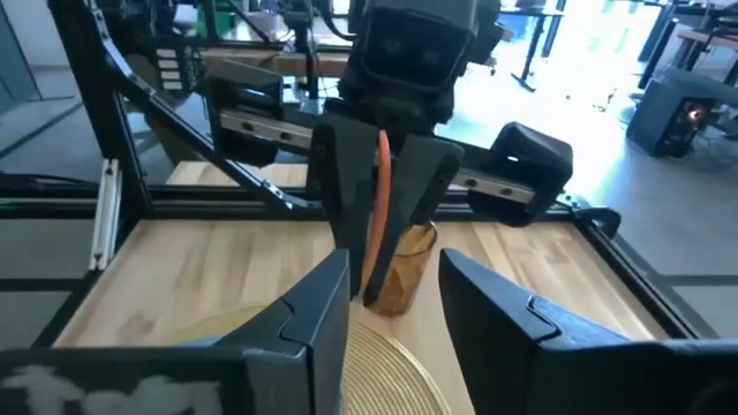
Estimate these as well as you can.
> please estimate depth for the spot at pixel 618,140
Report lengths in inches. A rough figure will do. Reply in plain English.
The estimated depth of the spot at pixel 618,140 from the camera is 125 in.
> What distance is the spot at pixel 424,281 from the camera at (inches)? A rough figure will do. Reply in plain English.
From the look of it, the spot at pixel 424,281 is 20 in from the camera.
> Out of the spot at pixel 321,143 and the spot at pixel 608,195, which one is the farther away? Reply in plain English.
Between the spot at pixel 321,143 and the spot at pixel 608,195, the more distant from the lens is the spot at pixel 608,195.
